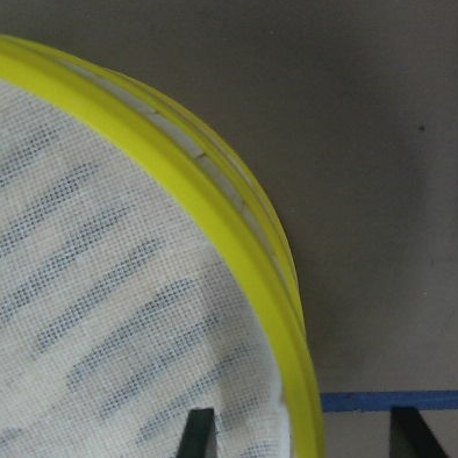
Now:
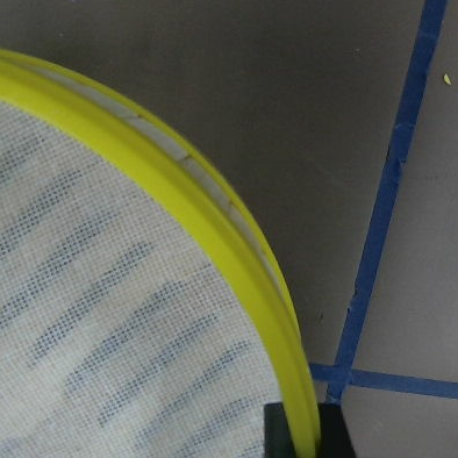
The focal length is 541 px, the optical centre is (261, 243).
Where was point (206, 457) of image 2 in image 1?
out of view
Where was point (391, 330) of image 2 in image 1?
out of view
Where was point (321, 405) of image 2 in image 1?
on the gripper
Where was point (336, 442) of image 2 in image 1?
on the gripper
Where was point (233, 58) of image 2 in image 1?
out of view
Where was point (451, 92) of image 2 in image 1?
out of view
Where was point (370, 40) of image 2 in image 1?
out of view
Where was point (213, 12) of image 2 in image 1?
out of view
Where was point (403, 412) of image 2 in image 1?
out of view
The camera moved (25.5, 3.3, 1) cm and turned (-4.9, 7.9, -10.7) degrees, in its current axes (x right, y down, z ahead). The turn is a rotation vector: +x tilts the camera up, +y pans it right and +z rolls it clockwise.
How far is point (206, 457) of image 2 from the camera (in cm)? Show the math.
Match in image 1: out of view, so can't triangulate
Depth ≈ 19.6 cm
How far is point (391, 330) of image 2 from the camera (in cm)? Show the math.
Match in image 1: out of view, so can't triangulate
Depth ≈ 28.8 cm
